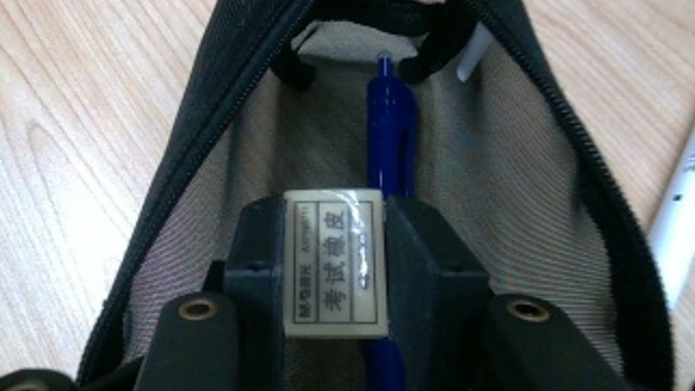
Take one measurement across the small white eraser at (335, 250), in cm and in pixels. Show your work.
True size ~ 3.1 cm
Endpoints: (335, 191), (335, 338)
Size in pixels = 338 - 191 = 147 px
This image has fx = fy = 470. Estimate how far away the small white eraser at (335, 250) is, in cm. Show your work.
Distance = focal length * true size / size in pixels = 470 * 3.1 / 147 = 9.9 cm
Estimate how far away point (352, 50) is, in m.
0.169
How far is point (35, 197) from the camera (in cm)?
16.4
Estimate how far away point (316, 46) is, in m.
0.171
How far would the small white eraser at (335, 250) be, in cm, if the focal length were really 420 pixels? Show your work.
Distance = focal length * true size / size in pixels = 420 * 3.1 / 147 = 8.9 cm
